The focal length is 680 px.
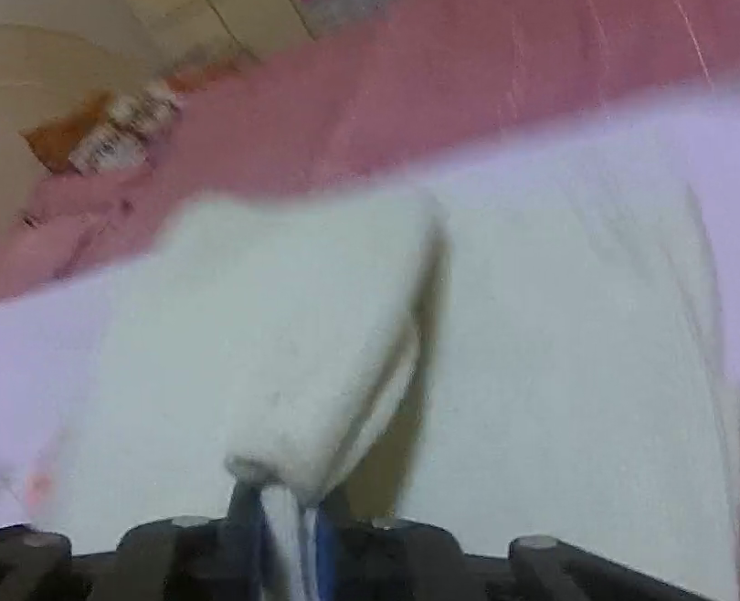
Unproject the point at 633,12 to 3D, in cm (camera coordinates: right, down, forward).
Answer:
(44.0, -47.1, 98.5)

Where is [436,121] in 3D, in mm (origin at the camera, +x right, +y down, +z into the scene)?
(100, -262, 975)

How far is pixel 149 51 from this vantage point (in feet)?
7.821

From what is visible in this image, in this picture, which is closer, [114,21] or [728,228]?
[728,228]

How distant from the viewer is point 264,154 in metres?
1.307

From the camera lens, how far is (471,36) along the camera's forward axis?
1.193 m

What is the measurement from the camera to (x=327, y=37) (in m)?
1.803

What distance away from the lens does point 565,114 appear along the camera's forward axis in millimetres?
829

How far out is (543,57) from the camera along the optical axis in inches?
39.12

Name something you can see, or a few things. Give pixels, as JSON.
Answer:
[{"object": "cream garment", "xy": [298, 334]}]

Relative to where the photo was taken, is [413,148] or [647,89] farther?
[413,148]

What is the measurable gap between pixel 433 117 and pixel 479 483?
0.892m

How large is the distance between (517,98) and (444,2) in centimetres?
64.4

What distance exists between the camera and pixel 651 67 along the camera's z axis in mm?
830

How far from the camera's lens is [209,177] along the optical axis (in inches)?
53.55

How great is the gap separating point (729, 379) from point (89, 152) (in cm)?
181.6

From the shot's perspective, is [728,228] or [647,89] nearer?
[728,228]

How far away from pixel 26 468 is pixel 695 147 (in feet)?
1.109
